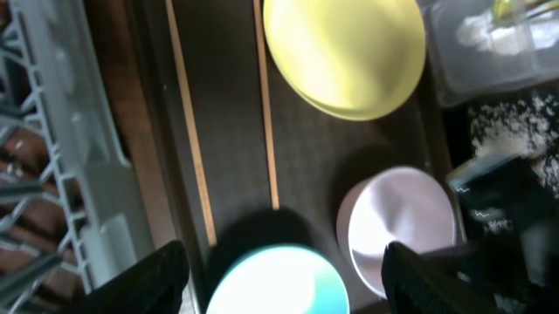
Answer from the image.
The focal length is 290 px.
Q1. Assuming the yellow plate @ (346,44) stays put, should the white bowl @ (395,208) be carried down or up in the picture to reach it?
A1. up

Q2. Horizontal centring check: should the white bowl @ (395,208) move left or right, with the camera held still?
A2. left

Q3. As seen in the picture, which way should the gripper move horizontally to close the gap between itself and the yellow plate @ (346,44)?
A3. right

